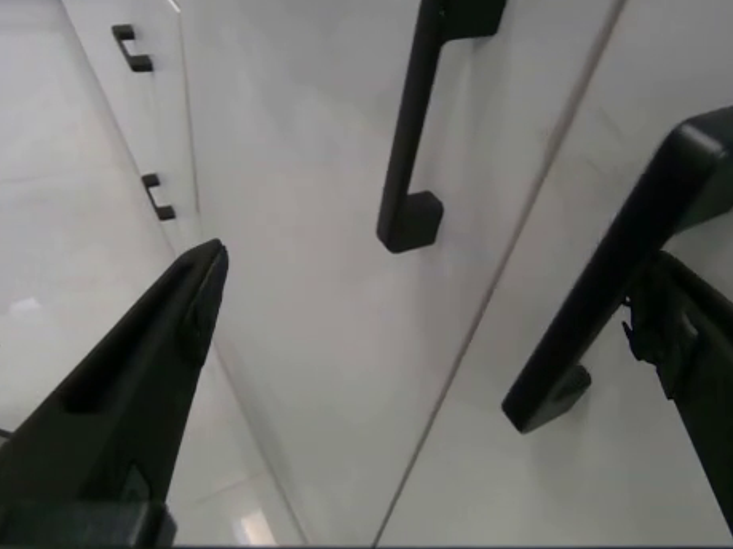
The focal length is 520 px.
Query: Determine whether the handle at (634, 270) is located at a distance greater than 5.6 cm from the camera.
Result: yep
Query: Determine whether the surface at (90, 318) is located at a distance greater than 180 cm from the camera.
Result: nope
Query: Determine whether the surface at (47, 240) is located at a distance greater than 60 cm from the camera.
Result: yep
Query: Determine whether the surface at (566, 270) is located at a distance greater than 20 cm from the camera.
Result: nope
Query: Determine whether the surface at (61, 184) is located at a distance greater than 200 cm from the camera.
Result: nope
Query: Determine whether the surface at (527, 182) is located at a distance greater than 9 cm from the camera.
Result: yep
